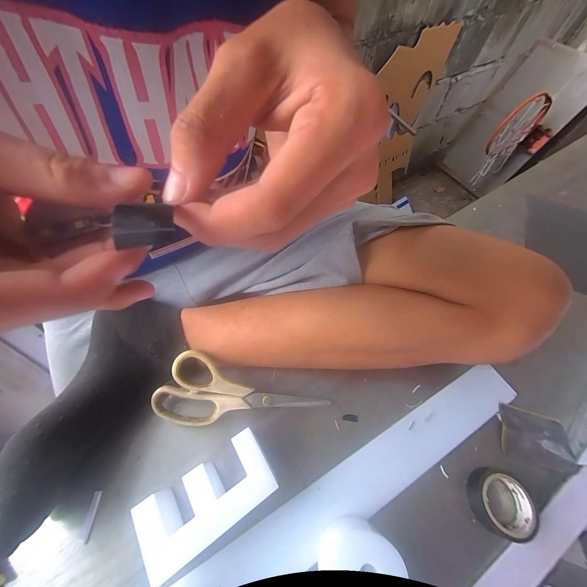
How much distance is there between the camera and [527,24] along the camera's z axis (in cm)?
147.2

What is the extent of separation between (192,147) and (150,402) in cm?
26.9

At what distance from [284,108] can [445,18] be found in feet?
5.07

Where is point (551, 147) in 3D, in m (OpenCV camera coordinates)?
(1.597, -0.902, 1.547)

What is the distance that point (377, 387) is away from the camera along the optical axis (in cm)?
30.3

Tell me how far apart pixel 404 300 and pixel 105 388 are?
30.6cm

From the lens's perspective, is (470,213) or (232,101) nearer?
(232,101)

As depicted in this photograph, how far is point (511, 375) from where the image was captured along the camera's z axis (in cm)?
31.3

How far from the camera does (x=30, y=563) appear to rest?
0.22 metres

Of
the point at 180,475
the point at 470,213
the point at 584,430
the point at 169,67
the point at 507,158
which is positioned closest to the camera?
the point at 169,67

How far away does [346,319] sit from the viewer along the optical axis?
24.7 centimetres

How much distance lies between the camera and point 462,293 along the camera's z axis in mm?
231

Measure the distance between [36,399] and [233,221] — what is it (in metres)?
1.20

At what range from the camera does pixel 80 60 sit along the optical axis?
0.468 feet

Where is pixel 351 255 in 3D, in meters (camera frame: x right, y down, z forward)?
(0.059, -0.039, 0.255)

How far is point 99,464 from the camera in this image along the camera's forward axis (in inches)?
9.64

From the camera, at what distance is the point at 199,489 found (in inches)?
8.43

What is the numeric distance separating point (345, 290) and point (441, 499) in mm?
232

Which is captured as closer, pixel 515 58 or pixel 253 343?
pixel 253 343

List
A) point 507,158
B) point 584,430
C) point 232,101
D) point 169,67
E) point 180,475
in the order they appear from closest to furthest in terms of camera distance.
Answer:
point 232,101 < point 169,67 < point 180,475 < point 584,430 < point 507,158

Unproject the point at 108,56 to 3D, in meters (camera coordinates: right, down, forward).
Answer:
(-0.102, -0.131, 0.138)

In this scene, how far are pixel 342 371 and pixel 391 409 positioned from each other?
0.07 meters

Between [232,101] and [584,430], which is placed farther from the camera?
[584,430]
